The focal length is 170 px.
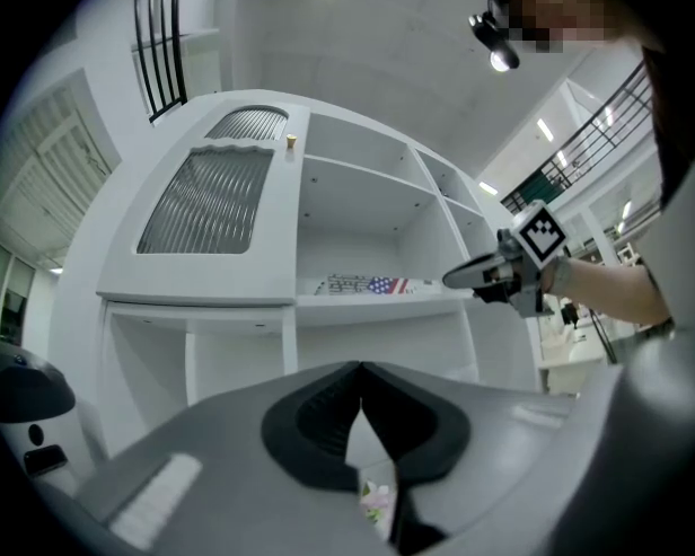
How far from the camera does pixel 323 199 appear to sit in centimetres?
44.6

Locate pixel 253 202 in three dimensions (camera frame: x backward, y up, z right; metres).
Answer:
(-0.240, 0.120, -0.150)

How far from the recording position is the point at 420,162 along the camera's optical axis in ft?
1.76

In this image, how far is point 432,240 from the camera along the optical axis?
1.591ft

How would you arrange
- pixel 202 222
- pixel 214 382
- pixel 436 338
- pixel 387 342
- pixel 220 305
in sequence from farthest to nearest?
pixel 436 338, pixel 387 342, pixel 214 382, pixel 202 222, pixel 220 305

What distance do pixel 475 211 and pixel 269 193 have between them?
785 mm

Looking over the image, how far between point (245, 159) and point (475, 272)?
45.3 cm

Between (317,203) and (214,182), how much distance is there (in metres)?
0.27

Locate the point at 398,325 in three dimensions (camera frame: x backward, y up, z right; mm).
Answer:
(-550, -161, 173)

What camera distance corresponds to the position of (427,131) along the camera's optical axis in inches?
80.35

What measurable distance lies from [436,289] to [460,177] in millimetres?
709

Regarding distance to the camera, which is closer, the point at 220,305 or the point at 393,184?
the point at 220,305

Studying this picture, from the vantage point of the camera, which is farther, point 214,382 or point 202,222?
point 214,382

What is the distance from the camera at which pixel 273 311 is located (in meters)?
0.19

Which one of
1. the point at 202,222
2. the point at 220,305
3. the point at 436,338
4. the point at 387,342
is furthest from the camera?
the point at 436,338

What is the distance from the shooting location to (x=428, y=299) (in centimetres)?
28.5

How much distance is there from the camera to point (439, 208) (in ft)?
1.49

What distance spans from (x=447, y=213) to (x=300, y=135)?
45.2cm

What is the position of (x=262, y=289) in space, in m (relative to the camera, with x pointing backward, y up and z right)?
(-0.187, -0.013, -0.099)

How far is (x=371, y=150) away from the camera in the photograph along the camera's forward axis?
607mm

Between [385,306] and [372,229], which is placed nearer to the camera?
[385,306]

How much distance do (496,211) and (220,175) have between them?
2140 millimetres

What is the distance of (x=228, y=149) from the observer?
0.26m
